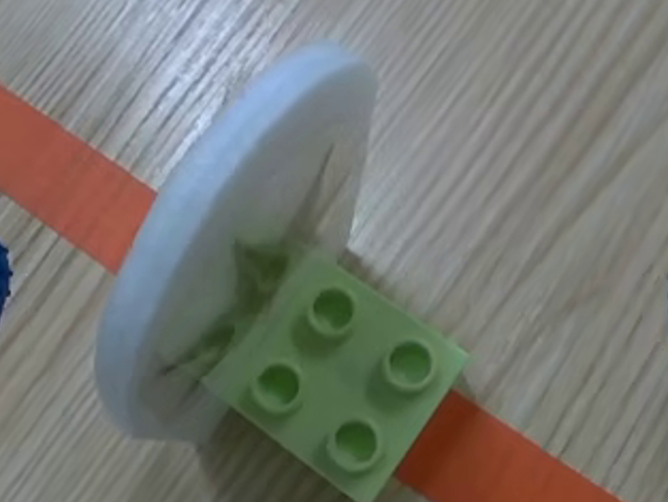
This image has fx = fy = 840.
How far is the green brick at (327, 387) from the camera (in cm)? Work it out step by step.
Real size ~ 3.2 cm
Endpoints: (282, 447), (392, 302)
Size in the image = sqrt((392 - 282)**2 + (447 - 302)**2) = 182 px
Depth = focal length * real size / size in the image = 840 * 3.2 / 182 = 14.8 cm
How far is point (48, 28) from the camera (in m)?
0.208
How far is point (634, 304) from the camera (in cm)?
16.4
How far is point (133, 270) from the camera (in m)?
0.098
